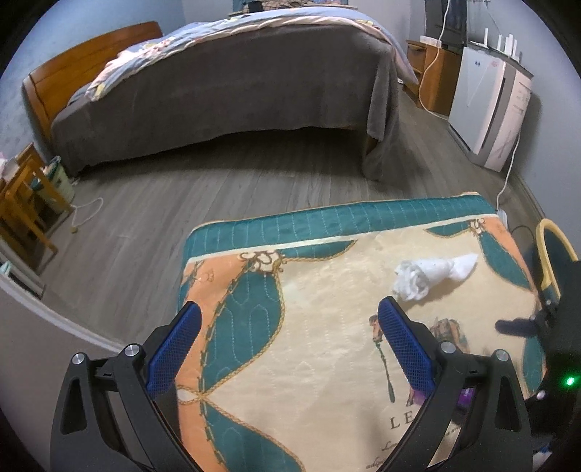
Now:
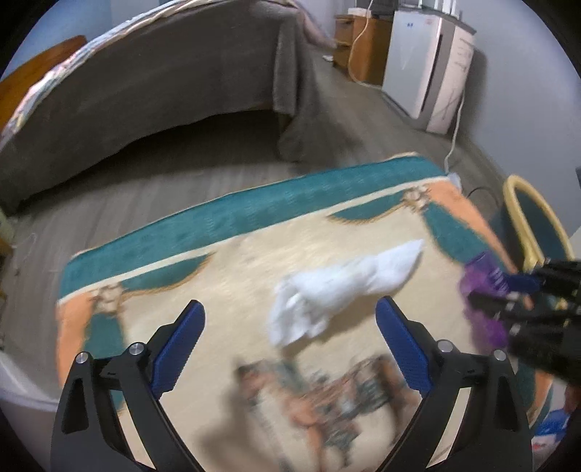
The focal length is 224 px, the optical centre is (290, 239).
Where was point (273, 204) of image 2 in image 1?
[394, 215]
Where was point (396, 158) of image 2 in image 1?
[465, 196]
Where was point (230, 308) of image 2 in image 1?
[367, 277]
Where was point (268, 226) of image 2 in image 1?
[390, 229]
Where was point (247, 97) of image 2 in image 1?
[342, 117]
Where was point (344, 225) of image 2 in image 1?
[434, 237]
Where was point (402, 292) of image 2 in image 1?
[464, 284]
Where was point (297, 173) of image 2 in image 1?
[377, 190]
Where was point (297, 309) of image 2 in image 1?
[414, 280]
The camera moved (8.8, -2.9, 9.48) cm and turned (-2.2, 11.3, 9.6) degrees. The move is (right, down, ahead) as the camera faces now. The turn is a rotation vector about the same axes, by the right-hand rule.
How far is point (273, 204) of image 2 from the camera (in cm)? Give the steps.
Match in image 1: (394, 215)
Lens distortion: too large to triangulate
Depth by eye ~ 19.8 cm
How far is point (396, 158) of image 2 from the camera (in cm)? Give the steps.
Match in image 1: (465, 196)
Lens distortion: too large to triangulate
Depth by eye ~ 24.9 cm
